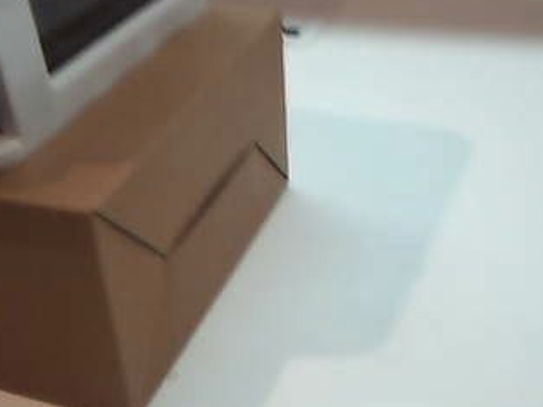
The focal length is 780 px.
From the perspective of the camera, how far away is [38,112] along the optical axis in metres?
0.262

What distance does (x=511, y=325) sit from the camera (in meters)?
0.313

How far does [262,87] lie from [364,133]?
0.366 feet

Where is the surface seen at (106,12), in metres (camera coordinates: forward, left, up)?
(0.308, 0.064, 0.074)

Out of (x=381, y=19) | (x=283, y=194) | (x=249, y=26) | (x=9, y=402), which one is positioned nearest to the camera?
(x=9, y=402)

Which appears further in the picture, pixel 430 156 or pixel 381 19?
pixel 381 19

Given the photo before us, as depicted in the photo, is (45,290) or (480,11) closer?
(45,290)

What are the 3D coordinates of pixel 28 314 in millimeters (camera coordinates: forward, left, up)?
(262, 83, -38)

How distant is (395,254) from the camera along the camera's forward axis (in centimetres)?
35.4

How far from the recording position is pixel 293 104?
48.2cm

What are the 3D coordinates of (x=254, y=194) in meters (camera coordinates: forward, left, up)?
(0.361, 0.008, 0.004)

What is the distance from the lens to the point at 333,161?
1.393 ft

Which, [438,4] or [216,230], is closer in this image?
[216,230]

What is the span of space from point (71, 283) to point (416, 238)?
0.575ft

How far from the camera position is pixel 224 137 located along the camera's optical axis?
318mm

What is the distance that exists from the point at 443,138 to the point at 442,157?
0.021 metres

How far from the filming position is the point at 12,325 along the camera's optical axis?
26.8 centimetres

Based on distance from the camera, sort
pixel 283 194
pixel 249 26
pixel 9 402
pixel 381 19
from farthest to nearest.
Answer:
pixel 381 19, pixel 283 194, pixel 249 26, pixel 9 402

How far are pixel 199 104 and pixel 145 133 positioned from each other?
0.030 meters

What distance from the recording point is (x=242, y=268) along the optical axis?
351mm

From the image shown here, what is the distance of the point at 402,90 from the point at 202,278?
0.741ft

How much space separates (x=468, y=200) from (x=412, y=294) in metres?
0.078

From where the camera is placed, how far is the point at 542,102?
467 millimetres
